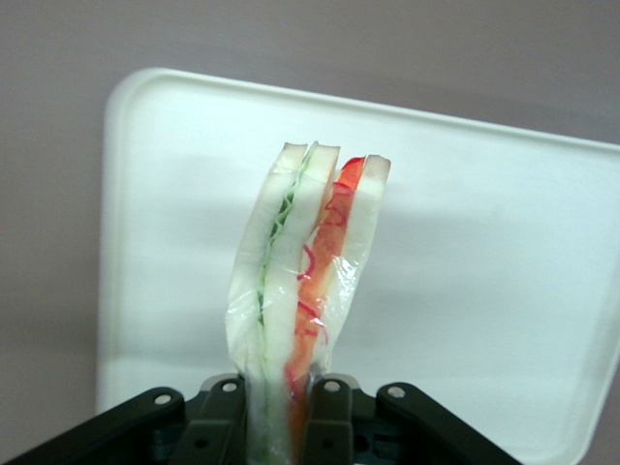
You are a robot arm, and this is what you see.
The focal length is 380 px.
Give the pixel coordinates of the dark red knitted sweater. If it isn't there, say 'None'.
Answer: None
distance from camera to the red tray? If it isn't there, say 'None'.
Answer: None
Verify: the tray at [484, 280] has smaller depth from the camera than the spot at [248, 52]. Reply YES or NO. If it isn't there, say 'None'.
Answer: NO.
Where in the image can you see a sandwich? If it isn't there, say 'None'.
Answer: [305, 280]
